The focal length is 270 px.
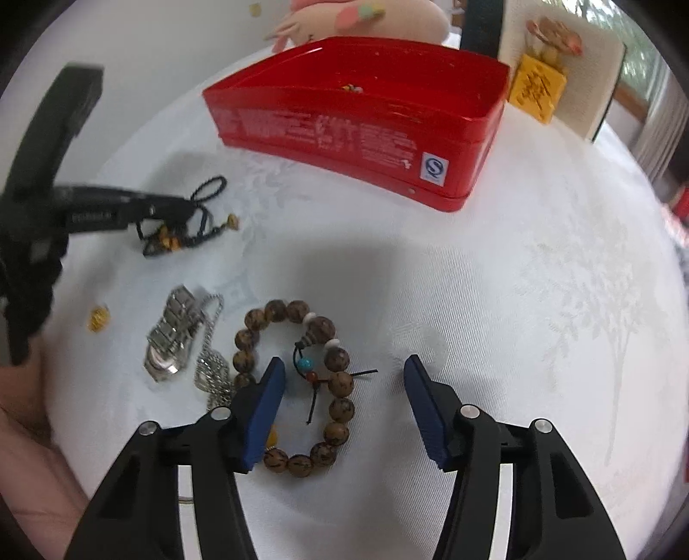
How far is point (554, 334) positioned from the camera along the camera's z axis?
4.48 inches

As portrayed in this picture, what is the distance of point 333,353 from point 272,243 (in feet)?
0.267

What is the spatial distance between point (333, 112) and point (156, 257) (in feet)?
0.542

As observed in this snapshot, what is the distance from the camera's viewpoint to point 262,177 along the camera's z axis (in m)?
0.189

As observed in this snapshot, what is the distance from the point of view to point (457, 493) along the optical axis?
0.154 ft

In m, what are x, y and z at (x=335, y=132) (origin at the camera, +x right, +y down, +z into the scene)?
(-0.006, -0.104, 0.147)

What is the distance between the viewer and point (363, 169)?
16.4cm

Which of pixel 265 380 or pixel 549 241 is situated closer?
pixel 265 380

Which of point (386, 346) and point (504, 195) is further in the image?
point (504, 195)

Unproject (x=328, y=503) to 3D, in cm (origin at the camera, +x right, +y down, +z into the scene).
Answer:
(-0.7, 9.5, 9.2)

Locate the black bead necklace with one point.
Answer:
[209, 187]

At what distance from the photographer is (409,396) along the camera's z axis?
106 millimetres

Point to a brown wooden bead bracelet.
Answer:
[338, 383]

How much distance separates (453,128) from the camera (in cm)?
10.4

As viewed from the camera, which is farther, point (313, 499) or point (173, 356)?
point (173, 356)

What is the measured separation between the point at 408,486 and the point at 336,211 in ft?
0.523

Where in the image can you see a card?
[552, 73]

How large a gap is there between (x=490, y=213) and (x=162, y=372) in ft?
0.755

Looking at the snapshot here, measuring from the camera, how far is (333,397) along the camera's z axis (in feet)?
0.378

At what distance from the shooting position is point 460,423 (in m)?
0.070

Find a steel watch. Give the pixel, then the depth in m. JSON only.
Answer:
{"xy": [172, 340], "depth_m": 0.121}

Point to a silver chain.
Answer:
(213, 370)
